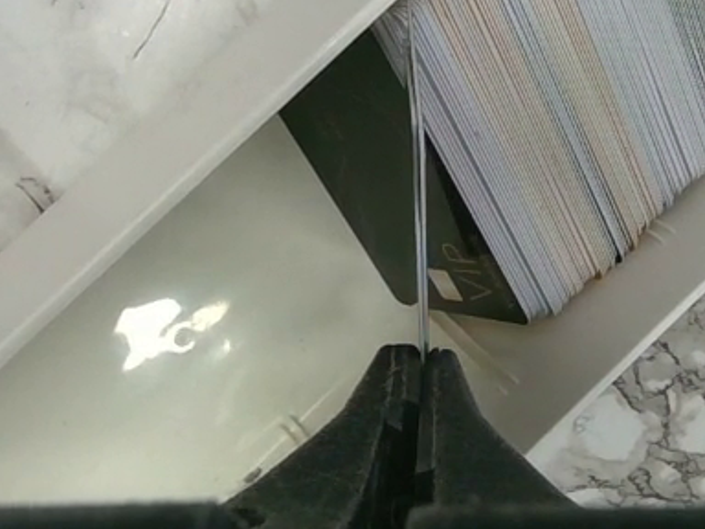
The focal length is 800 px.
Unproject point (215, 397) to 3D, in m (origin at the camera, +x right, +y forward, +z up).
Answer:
(-0.039, 0.238, -0.039)

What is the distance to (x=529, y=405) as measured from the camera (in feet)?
0.609

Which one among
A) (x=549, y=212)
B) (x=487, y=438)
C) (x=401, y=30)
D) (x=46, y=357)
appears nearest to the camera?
(x=487, y=438)

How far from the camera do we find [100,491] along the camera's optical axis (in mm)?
237

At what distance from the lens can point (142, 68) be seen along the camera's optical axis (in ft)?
0.663

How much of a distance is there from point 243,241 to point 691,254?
11.9cm

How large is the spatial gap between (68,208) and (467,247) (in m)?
0.096

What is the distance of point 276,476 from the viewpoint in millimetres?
88

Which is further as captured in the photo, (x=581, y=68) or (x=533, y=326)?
(x=533, y=326)

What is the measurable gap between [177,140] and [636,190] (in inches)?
4.22

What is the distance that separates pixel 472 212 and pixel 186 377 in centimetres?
10.1

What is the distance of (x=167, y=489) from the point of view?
24.3cm

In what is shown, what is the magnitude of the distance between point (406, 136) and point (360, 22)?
4.3cm

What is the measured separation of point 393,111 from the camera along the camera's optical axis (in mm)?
177

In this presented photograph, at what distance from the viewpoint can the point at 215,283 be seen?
22.7 cm

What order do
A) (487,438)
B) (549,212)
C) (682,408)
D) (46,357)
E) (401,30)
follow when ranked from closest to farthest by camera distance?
1. (487,438)
2. (401,30)
3. (549,212)
4. (46,357)
5. (682,408)

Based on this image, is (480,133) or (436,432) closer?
(436,432)

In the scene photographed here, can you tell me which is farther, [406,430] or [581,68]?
[581,68]

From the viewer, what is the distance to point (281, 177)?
0.222 meters

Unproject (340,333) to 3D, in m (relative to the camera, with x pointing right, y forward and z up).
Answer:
(-0.003, 0.242, -0.021)

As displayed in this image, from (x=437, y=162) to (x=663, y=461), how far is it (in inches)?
7.41

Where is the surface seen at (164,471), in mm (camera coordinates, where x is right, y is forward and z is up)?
(-54, 240, -60)

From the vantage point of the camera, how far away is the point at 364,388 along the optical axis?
0.121m
